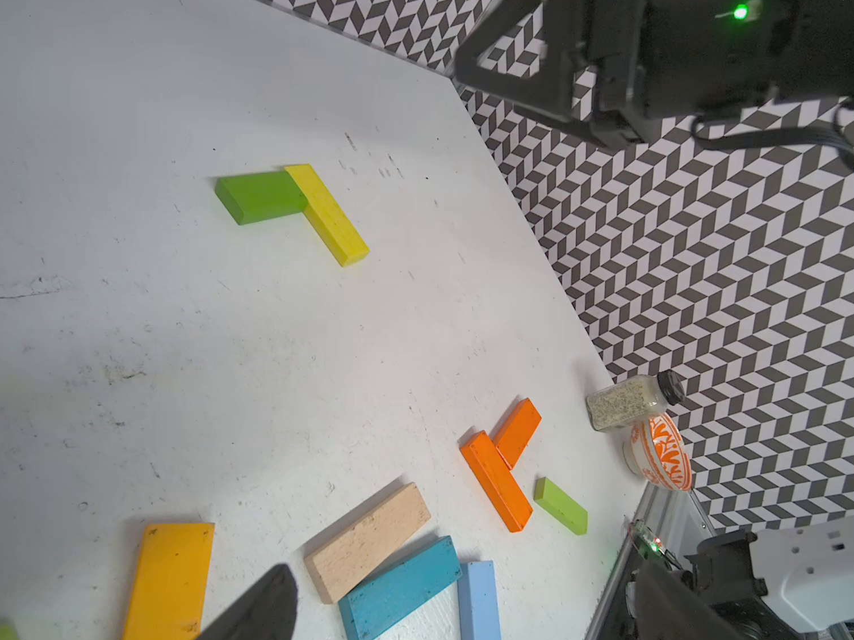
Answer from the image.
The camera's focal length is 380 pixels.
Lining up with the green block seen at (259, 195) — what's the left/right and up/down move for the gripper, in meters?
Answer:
Left: 0.146 meters, up: 0.057 meters.
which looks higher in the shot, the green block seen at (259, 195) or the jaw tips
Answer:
The green block seen at (259, 195).
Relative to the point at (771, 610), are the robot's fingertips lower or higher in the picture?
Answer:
Higher.
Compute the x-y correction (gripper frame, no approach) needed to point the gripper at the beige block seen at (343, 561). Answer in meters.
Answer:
Left: 0.065 meters, down: 0.131 meters.
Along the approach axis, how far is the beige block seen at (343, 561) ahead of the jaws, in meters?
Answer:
About 0.097 meters.
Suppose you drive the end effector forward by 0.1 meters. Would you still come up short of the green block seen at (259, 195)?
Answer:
Yes.
